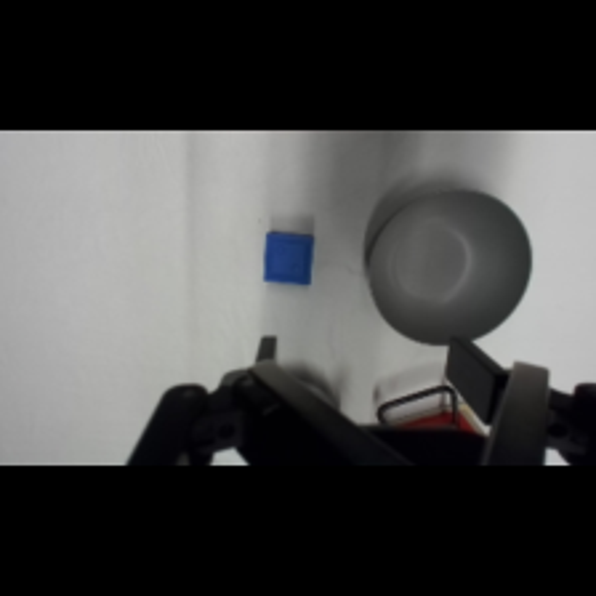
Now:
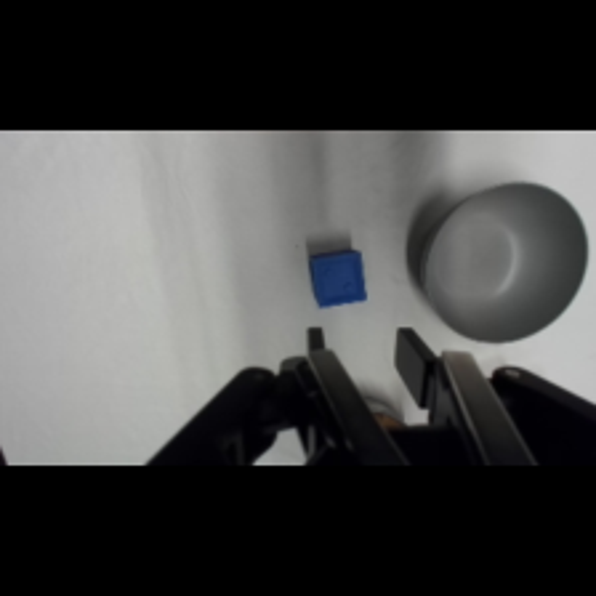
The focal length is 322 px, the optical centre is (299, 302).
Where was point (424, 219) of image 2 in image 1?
[384, 215]
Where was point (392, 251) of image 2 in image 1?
[349, 241]
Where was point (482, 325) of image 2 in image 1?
[424, 326]
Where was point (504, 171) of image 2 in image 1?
[468, 180]
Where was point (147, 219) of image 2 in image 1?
[120, 172]
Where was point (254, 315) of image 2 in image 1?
[210, 281]
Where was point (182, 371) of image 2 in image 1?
[136, 324]
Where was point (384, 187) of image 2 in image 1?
[350, 177]
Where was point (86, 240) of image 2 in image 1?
[60, 184]
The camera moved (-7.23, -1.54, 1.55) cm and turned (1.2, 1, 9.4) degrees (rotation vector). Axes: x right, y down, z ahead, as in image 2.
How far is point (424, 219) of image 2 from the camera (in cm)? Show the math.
In image 1: (384, 215)
Lens distortion: small
With the camera's turn undone = (384, 215) rotated by (-1.2, -1, -9.4) degrees = (363, 210)
Parallax in x = 363 - 424 = -61 px
Pixels from centre = 363 - 299 = 64 px
Depth = (focal length · move right - pixels from centre · move ahead) / parallax = (322 · (-7.23) - 64 · 1.55) / (-61) = (-2328.06 - 99.2) / (-61) = -2427.26 / (-61) = 39.8 cm
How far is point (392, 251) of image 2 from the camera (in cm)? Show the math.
In image 1: (349, 241)
Lens distortion: small
With the camera's turn undone = (349, 241) rotated by (-1.2, -1, -9.4) degrees = (333, 241)
Parallax in x = 333 - 392 = -59 px
Pixels from centre = 333 - 299 = 34 px
Depth = (focal length · move right - pixels from centre · move ahead) / parallax = (322 · (-7.23) - 34 · 1.55) / (-59) = (-2328.06 - 52.7) / (-59) = -2380.76 / (-59) = 40.4 cm
